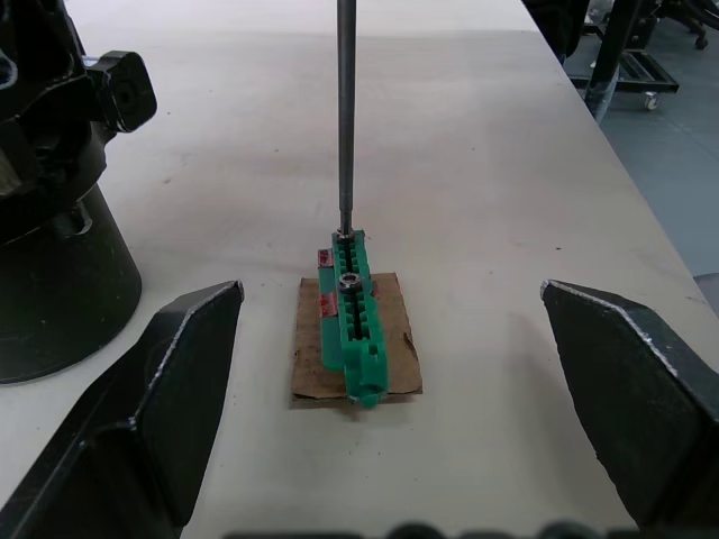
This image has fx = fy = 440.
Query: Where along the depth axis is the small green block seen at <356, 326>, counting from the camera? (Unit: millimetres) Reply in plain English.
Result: Looking through the camera, the small green block seen at <356, 326> is about 95 millimetres away.
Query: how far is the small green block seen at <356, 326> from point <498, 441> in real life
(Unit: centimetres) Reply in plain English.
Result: The straight-line distance between point <498, 441> and the small green block seen at <356, 326> is 3.7 centimetres.
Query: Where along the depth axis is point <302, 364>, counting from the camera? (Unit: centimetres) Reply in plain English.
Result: In this image, the depth of point <302, 364> is roughly 9.9 centimetres.
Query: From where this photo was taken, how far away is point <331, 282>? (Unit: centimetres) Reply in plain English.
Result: Looking through the camera, point <331, 282> is about 10.5 centimetres away.
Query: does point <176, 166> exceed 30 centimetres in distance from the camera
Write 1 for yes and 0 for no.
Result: 0
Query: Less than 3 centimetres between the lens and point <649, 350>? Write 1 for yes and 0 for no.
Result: 0
